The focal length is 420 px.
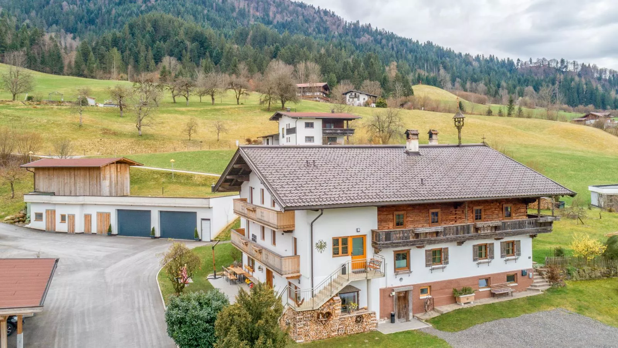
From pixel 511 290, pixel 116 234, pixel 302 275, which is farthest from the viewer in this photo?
pixel 116 234

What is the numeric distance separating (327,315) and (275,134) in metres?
55.1

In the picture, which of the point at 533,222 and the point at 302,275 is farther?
the point at 533,222

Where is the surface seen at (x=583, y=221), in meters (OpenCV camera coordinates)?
(25.88, 4.50, 39.94)

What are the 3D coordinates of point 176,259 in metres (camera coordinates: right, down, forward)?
(-7.25, 4.65, 23.14)

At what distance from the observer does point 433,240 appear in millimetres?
21875

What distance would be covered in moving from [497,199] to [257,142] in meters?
56.4

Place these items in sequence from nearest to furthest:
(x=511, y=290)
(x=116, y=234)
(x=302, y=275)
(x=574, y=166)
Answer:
1. (x=302, y=275)
2. (x=511, y=290)
3. (x=116, y=234)
4. (x=574, y=166)

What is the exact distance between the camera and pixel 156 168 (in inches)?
2050

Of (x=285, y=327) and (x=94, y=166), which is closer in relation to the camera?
(x=285, y=327)

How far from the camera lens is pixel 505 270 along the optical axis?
24.9 metres

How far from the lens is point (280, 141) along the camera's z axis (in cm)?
7112

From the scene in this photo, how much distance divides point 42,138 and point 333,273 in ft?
202

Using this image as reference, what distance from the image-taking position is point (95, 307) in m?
23.5

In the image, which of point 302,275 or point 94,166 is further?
point 94,166

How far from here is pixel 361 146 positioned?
84.3ft

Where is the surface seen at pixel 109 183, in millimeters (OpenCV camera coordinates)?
(-20017, 911, 42500)

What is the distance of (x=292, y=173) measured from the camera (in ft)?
70.4

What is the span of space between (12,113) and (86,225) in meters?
46.8

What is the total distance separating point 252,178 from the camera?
85.0 feet

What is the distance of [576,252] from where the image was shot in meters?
28.0

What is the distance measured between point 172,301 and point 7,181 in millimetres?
43738

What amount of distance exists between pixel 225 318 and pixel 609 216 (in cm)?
4356
